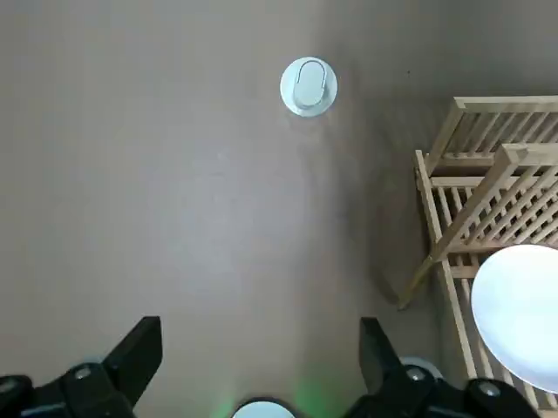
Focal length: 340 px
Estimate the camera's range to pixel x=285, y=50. 55.2 centimetres
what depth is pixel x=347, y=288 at 64.7 centimetres
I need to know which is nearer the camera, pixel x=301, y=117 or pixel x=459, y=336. Pixel x=459, y=336
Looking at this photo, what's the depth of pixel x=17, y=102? 57.9 centimetres
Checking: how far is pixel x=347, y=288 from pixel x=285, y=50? 43.8 centimetres
